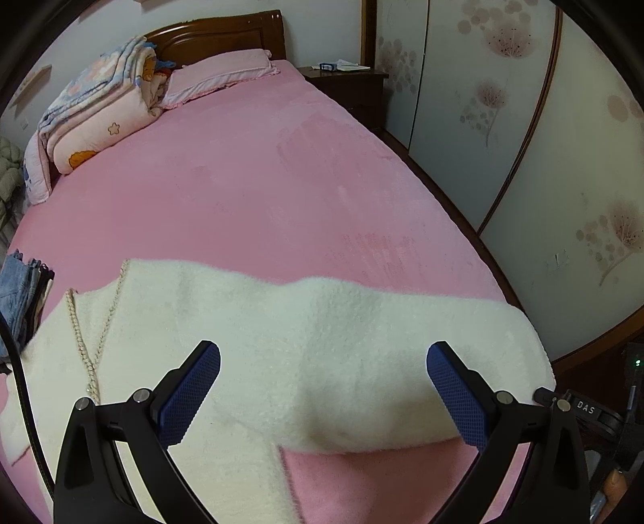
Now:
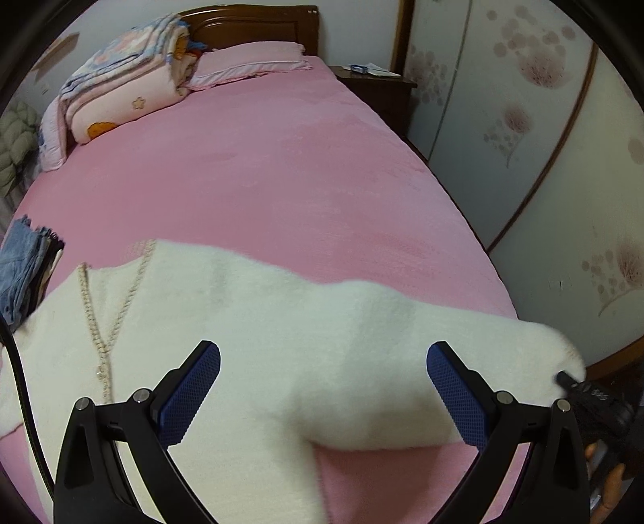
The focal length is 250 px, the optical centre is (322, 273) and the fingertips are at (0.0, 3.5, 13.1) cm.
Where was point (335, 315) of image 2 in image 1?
[291, 314]
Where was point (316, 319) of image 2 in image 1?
[274, 320]
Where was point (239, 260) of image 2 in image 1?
[203, 271]
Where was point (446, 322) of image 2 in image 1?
[420, 313]
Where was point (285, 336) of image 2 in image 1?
[245, 340]
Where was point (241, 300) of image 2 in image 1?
[205, 308]
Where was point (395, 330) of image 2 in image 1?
[357, 325]
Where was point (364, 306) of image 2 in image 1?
[319, 303]
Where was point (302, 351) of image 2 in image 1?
[261, 354]
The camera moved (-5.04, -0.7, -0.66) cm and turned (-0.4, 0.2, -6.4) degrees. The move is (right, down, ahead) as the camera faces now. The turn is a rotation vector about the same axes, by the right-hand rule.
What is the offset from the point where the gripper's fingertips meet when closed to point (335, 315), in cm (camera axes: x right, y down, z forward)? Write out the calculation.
Same point in image 1: (291, 314)
Lens distortion: small
With the camera's turn undone = (291, 314) rotated by (0.4, -0.2, 6.4) degrees = (286, 308)
Shift in x = 286 - 335 = -49 px
Pixels from centre = 286 - 322 = -36 px
Depth = (focal length * move right - pixels from centre * move ahead) / shift = (250 * (-5.04) - (-36) * (-0.66)) / (-49) = (-1260 - 23.76) / (-49) = -1283.76 / (-49) = 26.2 cm
Right of the camera = (x - centre x) * depth / focal length = (335 - 322) * 26.2 / 250 = 1.4 cm
Down from the camera = (y - centre y) * depth / focal length = (315 - 273) * 26.2 / 250 = 4.4 cm
From the fingertips = (right, down, depth) - fingertips = (1.4, 4.4, 26.2) - (0.0, 3.5, 13.1) = (1.4, 0.9, 13.1) cm
Is that point where the fingertips would close? no
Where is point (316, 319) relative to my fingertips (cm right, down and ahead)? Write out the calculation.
Same point in image 1: (274, 320)
Lens distortion: small
With the camera's turn undone = (274, 320) rotated by (0.4, -0.2, 6.4) degrees = (268, 313)
Shift in x = 268 - 316 = -48 px
Pixels from centre = 268 - 322 = -54 px
Depth = (focal length * move right - pixels from centre * move ahead) / shift = (250 * (-5.04) - (-54) * (-0.66)) / (-48) = (-1260 - 35.64) / (-48) = -1295.64 / (-48) = 27.0 cm
Right of the camera = (x - centre x) * depth / focal length = (316 - 322) * 27.0 / 250 = -0.6 cm
Down from the camera = (y - centre y) * depth / focal length = (319 - 273) * 27.0 / 250 = 5.0 cm
From the fingertips = (right, down, depth) - fingertips = (-0.6, 5.0, 27.0) - (0.0, 3.5, 13.1) = (-0.6, 1.5, 13.9) cm
Is that point where the fingertips would close? no
